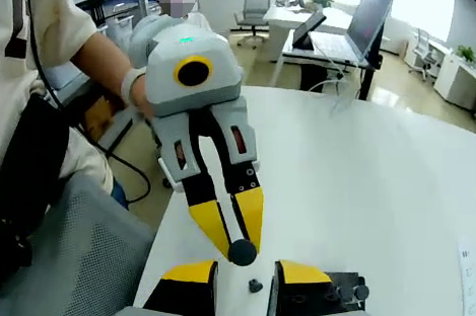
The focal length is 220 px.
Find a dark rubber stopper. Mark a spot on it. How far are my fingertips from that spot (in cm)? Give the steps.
Where the fingertips would meet: at (245, 258), depth ~ 12.5 cm
Dark rubber stopper: at (242, 253), depth ~ 13.3 cm
Ahead = object depth - fingertip depth = 13.3 - 12.5 = 0.8 cm
Right of the fingertips ~ -0.2 cm
Down from the fingertips ~ 0.0 cm
Distance = sqrt(ahead**2 + right**2 + down**2) = sqrt(0.8**2 + (-0.2)**2 + 0.0**2) = 0.8 cm
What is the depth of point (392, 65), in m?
3.188
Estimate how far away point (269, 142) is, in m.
0.452
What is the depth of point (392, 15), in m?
2.833
